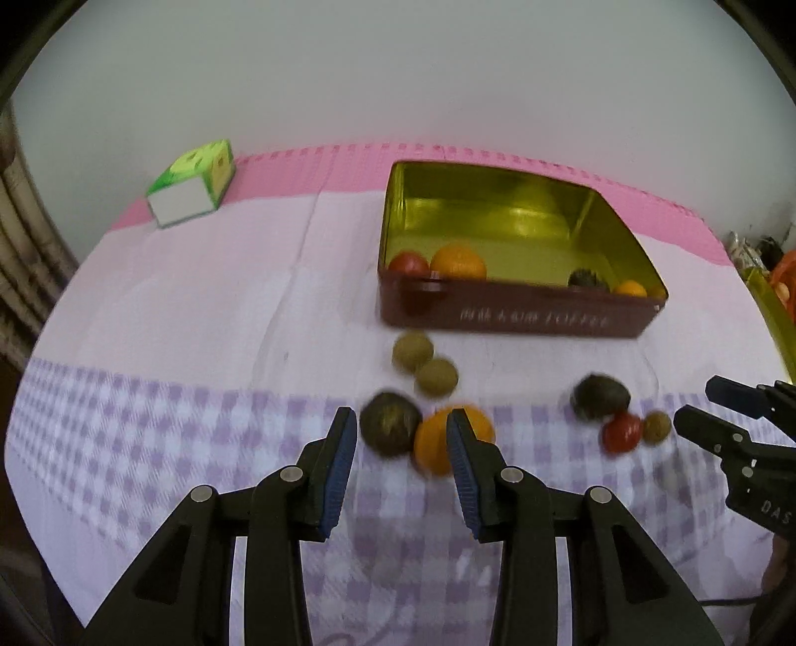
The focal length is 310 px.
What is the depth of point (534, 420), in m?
0.18
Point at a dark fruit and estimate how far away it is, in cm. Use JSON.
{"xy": [391, 420], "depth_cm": 15.8}
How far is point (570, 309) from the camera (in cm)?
18.9
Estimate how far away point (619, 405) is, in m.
0.16
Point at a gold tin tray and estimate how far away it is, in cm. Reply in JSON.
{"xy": [535, 227], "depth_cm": 29.5}
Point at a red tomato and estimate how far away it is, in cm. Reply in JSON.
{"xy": [623, 431], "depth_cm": 15.0}
